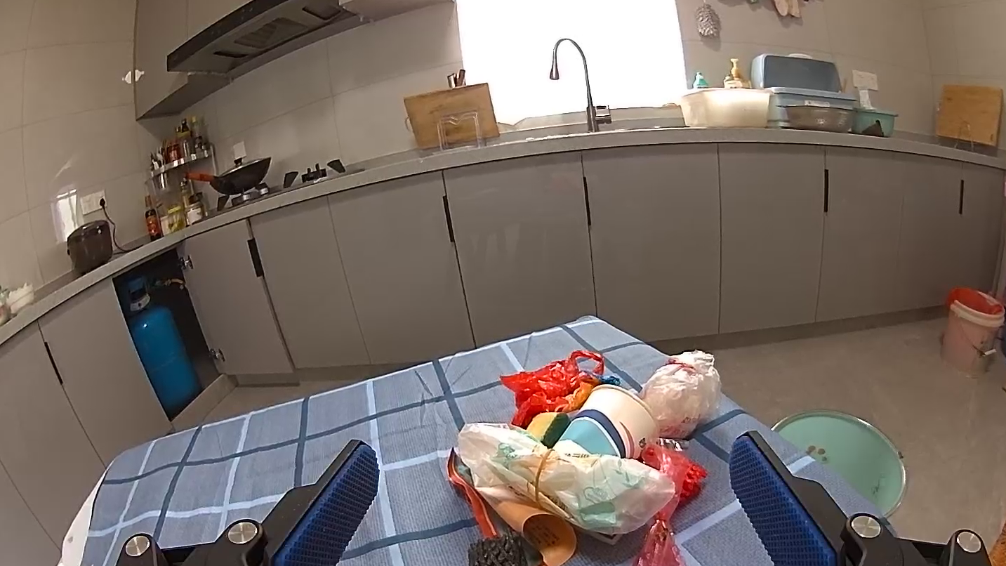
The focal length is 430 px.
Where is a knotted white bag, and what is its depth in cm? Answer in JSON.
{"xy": [684, 395], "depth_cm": 39.6}
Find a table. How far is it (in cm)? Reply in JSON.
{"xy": [224, 489], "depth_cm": 38.7}
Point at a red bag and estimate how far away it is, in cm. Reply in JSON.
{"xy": [547, 380], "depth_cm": 49.6}
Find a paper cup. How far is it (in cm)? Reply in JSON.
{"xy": [617, 423], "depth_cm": 34.2}
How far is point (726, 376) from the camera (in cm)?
134.1
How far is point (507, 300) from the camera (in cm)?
142.2
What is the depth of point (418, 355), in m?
1.52
